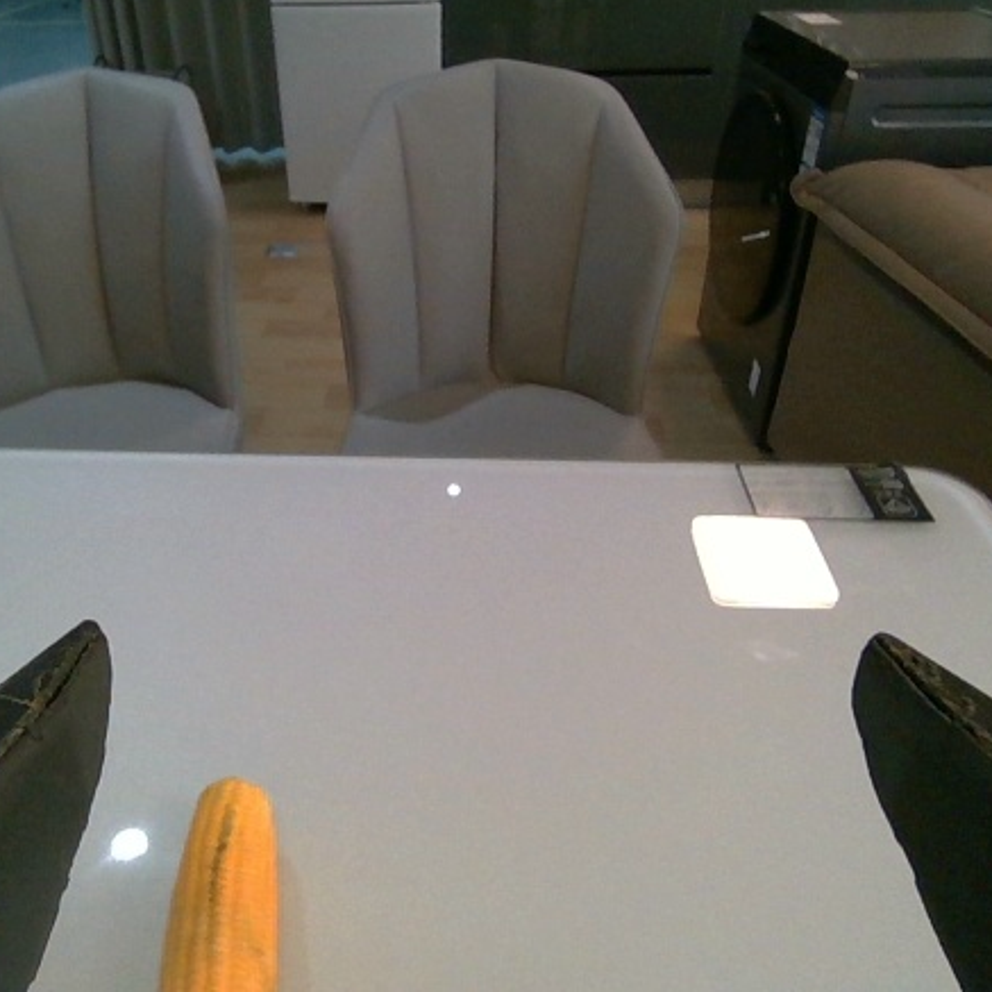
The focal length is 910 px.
[request] Quick sanity check: is the corn closer than 40 cm to the end effector tips?
[reply] yes
